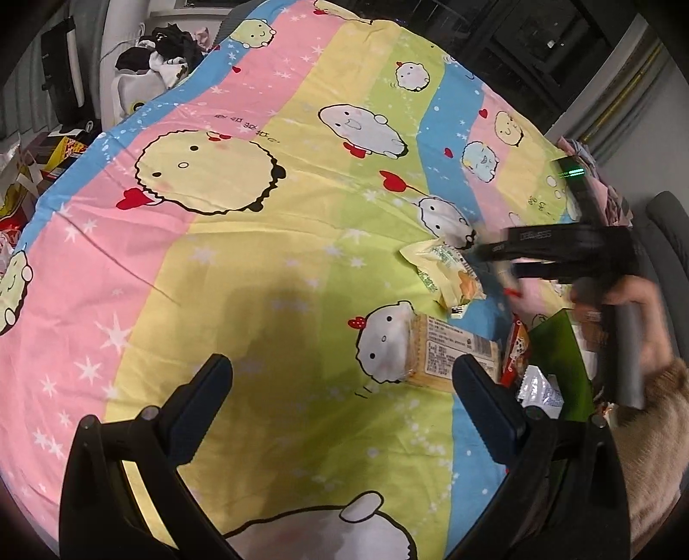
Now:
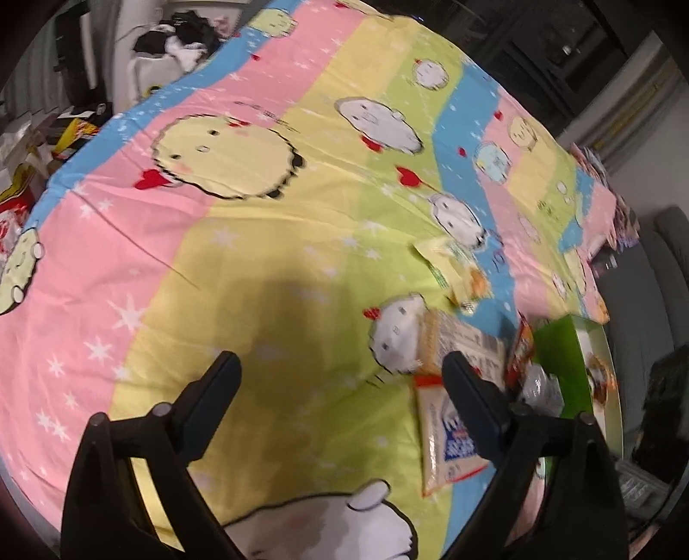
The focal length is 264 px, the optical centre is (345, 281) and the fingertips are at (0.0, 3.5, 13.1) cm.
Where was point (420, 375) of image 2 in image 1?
[410, 383]
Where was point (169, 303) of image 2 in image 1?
[153, 322]
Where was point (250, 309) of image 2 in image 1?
[232, 325]
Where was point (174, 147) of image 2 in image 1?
[155, 164]
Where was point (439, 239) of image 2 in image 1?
[426, 242]
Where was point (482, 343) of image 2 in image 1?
[474, 346]
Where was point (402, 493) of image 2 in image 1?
[397, 503]
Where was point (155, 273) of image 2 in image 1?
[138, 292]
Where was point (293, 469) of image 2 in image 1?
[284, 481]
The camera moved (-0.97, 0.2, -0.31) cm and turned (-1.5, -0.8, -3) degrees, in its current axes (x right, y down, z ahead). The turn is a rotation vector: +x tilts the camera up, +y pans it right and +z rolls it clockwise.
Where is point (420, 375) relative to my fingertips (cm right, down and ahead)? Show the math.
Same point in image 1: (410, 383)
Lens distortion: too large to triangulate
Estimated depth ≈ 17.9 cm
Right of the camera ≈ 5.5 cm
Down from the camera ≈ 6.8 cm
Offset = (right, down, depth) - fingertips = (5.5, 6.8, 17.9) - (0.0, 3.5, 13.1) = (5.5, 3.3, 4.8) cm
Between the fingers? no
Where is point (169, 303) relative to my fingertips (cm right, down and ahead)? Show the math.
Same point in image 1: (153, 322)
Lens distortion: too large to triangulate
Estimated depth ≈ 13.5 cm
Right of the camera ≈ -10.7 cm
Down from the camera ≈ 1.4 cm
Offset = (right, down, depth) - fingertips = (-10.7, 1.4, 13.5) - (0.0, 3.5, 13.1) = (-10.7, -2.1, 0.4) cm
Between the fingers? no
